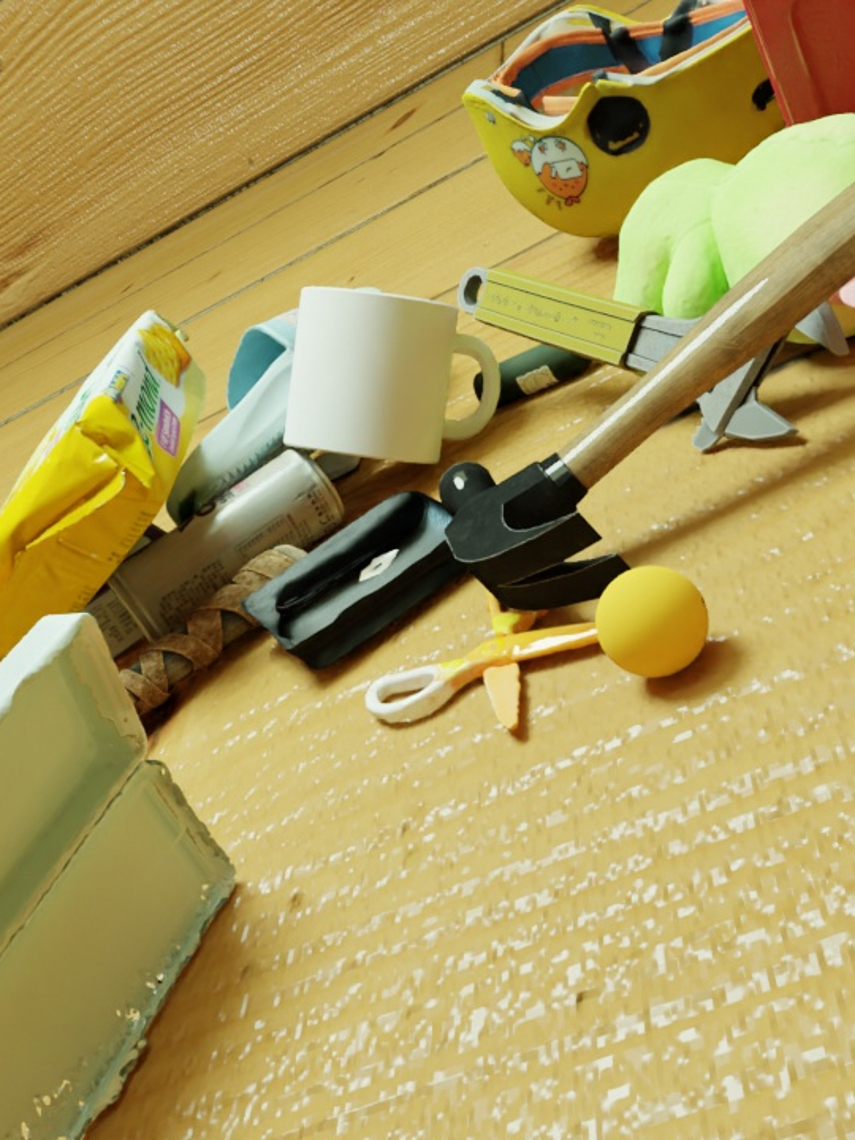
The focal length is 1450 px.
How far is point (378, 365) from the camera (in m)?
0.797
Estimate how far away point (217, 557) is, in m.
0.808
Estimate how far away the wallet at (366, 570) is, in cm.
71.8
